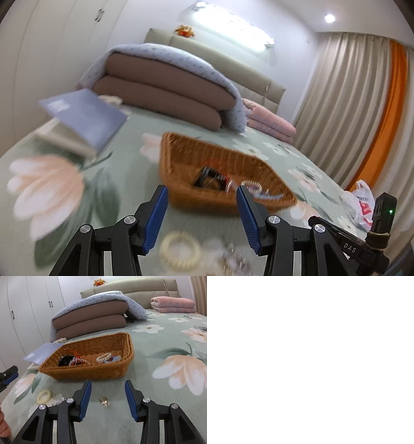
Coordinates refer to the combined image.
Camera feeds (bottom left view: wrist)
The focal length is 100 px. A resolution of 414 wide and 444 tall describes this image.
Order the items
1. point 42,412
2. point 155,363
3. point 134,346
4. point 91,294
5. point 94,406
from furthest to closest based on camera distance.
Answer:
point 91,294 → point 134,346 → point 155,363 → point 94,406 → point 42,412

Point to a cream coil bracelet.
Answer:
(44,396)

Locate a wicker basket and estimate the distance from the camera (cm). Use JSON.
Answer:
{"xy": [93, 373], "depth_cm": 22.2}

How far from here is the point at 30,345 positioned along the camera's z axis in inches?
42.03

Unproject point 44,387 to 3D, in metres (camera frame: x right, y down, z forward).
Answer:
(-0.205, 0.094, 0.279)

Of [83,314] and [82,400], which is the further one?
[83,314]

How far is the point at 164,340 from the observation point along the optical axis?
33.1 centimetres

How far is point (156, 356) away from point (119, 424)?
218 mm

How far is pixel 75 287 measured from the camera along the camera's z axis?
62.18 inches

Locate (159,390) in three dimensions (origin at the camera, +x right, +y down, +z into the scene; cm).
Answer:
(11.3, 6.3, 16.5)

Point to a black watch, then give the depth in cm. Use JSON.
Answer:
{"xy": [64, 360], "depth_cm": 29.2}

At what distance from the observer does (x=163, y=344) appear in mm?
303

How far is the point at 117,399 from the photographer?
0.182m

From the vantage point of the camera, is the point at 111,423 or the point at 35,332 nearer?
the point at 111,423

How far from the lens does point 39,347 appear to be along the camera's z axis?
0.551 meters

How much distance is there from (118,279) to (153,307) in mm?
872

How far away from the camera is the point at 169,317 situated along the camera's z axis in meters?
0.683

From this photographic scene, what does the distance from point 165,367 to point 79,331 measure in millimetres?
652

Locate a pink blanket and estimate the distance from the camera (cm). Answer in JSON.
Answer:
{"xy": [172, 304], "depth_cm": 82.0}

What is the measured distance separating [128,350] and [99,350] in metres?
0.163

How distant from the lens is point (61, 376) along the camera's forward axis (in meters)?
0.256
